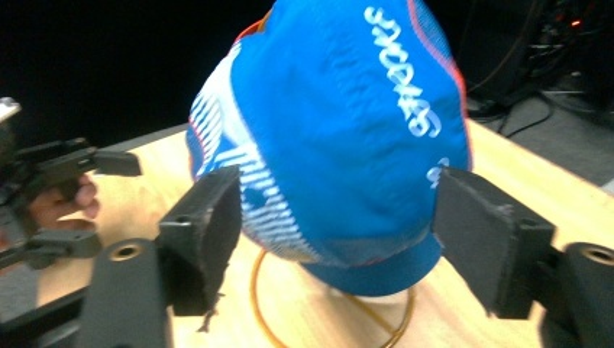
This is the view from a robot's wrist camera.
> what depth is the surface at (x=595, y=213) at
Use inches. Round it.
Approximately 14 in.
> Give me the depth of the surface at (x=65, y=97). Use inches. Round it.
Close to 42 in.
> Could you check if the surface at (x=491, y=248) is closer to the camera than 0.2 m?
yes
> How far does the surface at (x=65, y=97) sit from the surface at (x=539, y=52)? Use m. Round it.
It's about 1.97 m.
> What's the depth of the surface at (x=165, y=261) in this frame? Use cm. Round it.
Its depth is about 7 cm.
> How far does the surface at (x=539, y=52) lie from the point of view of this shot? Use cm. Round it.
I'd say 146 cm.
